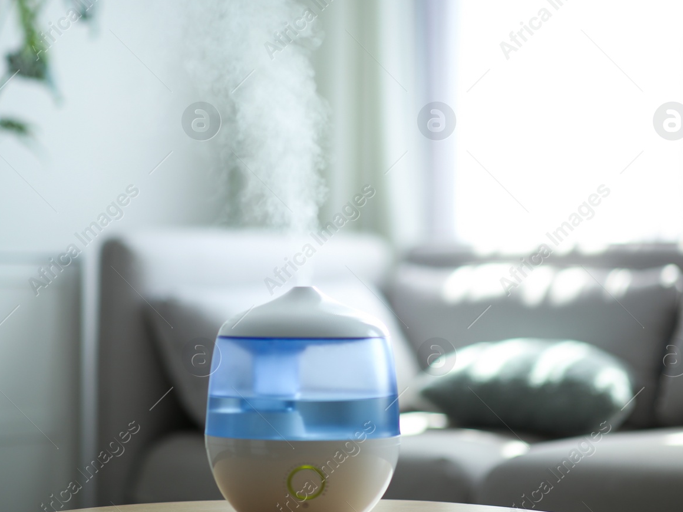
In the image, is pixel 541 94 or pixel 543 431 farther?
pixel 541 94

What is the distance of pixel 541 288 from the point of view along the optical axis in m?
2.43

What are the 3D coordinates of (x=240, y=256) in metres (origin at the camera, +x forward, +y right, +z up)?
(2.45, -0.27, 0.00)

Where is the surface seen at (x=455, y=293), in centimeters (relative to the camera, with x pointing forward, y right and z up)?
(255, 31, -10)

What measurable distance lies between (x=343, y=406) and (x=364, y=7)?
2424 millimetres

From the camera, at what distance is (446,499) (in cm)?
184

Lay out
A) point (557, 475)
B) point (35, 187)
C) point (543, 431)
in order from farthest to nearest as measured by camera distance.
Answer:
1. point (35, 187)
2. point (543, 431)
3. point (557, 475)

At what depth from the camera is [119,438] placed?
2.21 meters

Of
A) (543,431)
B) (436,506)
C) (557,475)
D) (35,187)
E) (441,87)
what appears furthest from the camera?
(441,87)

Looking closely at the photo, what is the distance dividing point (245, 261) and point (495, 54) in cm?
111

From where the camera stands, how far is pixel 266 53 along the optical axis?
270cm

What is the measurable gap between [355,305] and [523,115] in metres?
0.88

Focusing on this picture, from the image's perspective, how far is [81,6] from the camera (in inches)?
89.0

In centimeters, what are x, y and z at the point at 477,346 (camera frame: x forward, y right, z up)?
(236, 34, -23)

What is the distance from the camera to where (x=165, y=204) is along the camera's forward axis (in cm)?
301

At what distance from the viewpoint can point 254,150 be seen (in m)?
3.03

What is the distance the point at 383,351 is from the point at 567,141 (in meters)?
1.83

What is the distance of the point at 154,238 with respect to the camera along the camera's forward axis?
2271 millimetres

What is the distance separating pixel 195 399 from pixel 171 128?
1.12m

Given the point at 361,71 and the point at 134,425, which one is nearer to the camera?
the point at 134,425

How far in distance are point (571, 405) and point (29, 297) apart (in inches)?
50.9

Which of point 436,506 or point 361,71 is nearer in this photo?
point 436,506

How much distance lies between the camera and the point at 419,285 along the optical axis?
267 cm
